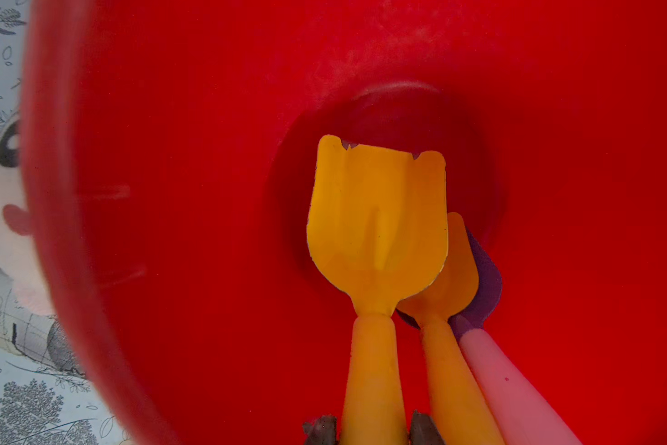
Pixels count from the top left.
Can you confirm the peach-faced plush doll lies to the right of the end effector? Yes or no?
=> no
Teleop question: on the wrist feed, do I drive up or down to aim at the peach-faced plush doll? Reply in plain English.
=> Direction: up.
